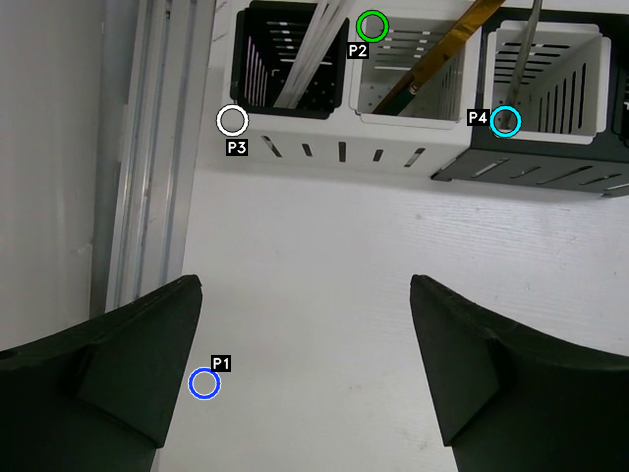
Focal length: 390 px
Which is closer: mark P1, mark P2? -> Mark P2.
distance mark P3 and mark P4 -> 9.1 in.
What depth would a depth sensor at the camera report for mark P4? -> 13.0 in.
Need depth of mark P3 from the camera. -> 11.4 in.
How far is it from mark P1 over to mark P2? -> 15.0 in.
